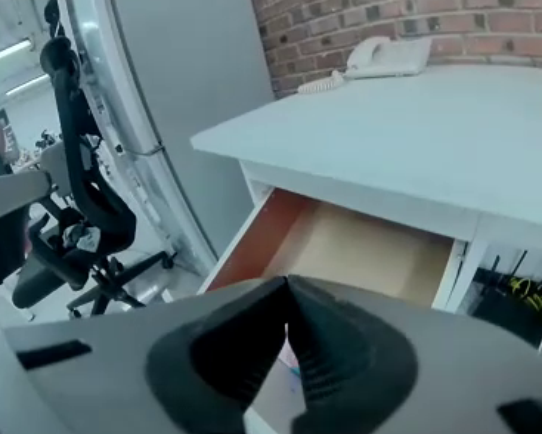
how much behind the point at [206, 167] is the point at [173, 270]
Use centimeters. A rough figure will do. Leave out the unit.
48
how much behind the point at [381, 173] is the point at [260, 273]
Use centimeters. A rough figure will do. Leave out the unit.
30
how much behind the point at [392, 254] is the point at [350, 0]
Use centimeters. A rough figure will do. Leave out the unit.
12
